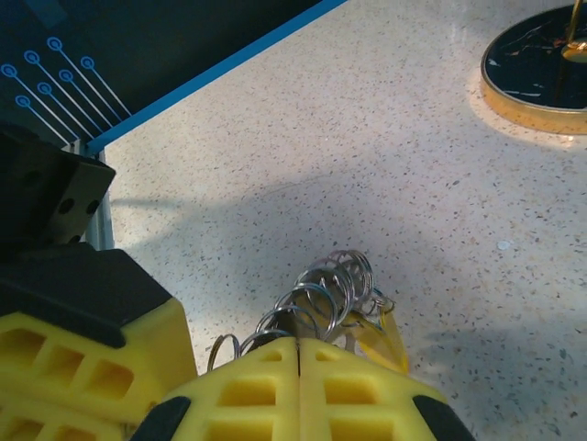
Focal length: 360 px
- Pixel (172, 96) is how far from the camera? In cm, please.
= 58.3
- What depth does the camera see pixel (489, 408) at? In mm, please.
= 187
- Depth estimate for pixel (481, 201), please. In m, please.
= 0.262
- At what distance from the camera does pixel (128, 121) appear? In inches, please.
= 23.0
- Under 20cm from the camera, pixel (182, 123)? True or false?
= false
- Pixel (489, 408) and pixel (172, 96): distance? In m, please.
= 0.583
